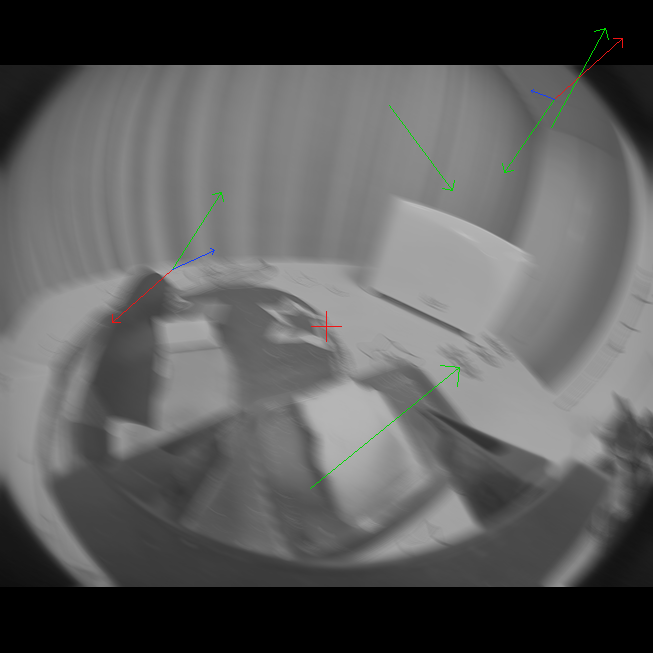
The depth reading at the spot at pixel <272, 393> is 12.8 cm.
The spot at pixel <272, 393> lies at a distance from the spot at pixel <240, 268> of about 27.0 cm.
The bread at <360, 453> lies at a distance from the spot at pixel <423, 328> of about 20.3 cm.
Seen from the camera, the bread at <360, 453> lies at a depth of 9.0 cm.
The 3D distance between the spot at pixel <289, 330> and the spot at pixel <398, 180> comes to 100.3 cm.
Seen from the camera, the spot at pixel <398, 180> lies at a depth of 70.9 cm.
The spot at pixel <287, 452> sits 9.3 cm from the camera.
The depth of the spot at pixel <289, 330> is 18.9 cm.
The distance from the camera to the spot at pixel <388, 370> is 15.1 cm.
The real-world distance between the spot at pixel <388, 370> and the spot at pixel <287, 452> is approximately 10.5 cm.
